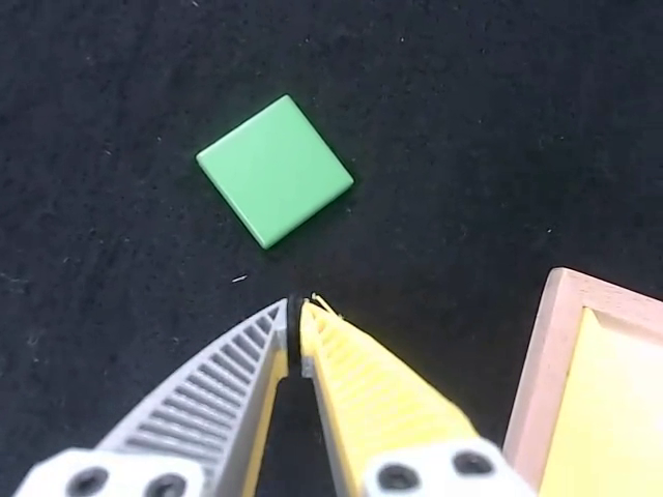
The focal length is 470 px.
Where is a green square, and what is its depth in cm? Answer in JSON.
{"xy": [274, 172], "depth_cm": 14.4}
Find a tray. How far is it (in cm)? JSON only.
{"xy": [540, 393], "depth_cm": 14.8}
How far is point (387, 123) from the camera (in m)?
0.157
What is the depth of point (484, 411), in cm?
15.0
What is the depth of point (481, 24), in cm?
16.5
